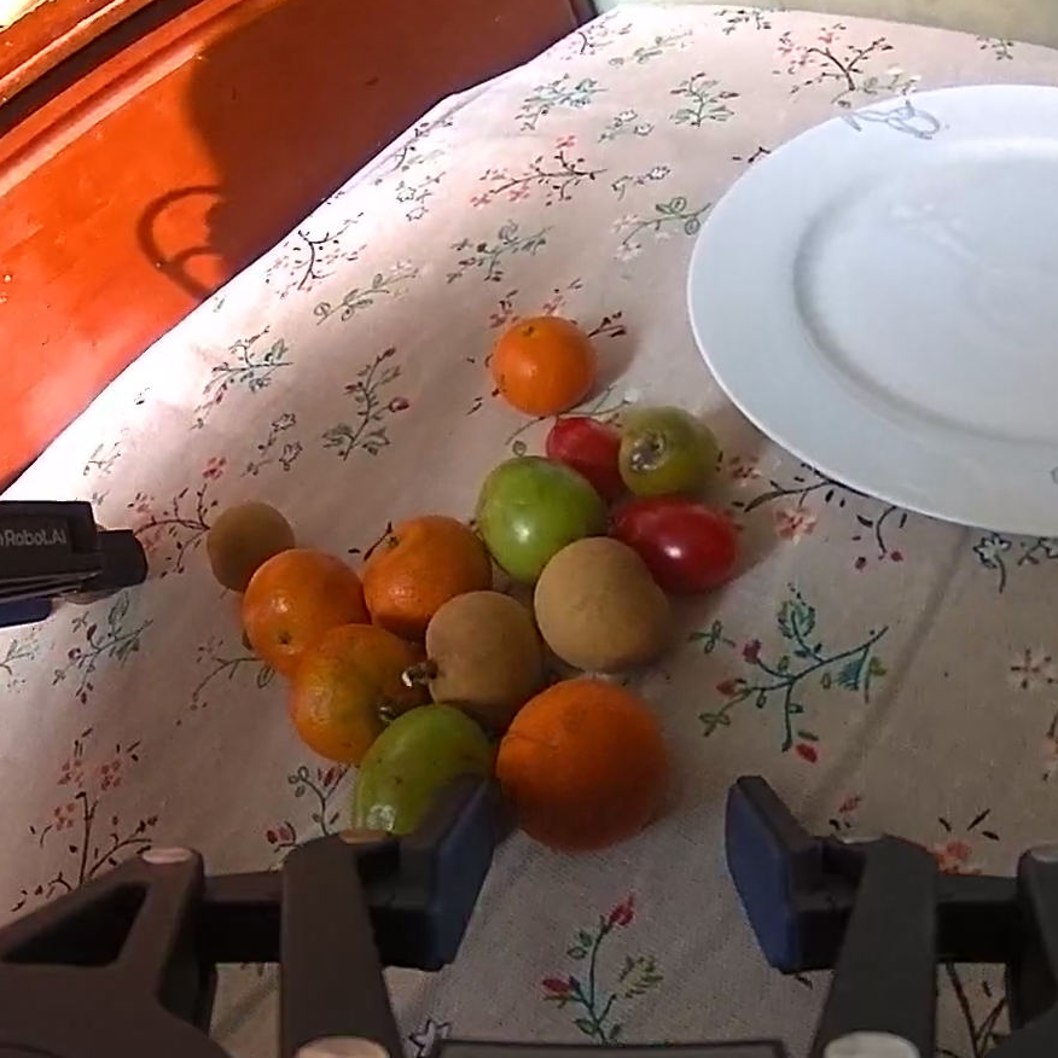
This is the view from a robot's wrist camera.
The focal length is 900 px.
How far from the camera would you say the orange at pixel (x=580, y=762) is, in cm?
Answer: 16.2
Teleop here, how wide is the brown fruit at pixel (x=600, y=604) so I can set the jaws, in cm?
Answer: 2.6
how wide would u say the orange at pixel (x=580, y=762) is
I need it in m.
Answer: 0.031
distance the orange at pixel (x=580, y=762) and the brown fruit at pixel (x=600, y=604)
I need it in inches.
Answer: 1.5
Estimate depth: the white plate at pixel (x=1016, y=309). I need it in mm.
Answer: 225
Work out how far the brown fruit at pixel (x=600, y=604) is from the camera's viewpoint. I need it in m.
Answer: 0.188
